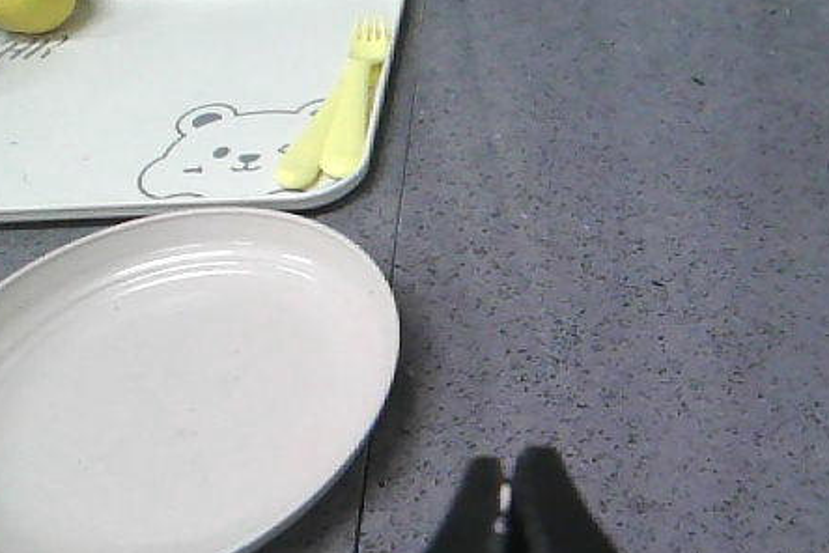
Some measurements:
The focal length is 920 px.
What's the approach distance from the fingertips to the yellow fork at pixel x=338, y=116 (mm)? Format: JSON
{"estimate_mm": 415}
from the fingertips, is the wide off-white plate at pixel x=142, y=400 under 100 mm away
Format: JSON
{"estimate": false}
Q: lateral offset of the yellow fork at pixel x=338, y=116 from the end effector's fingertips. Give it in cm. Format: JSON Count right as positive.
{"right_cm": -10.0}
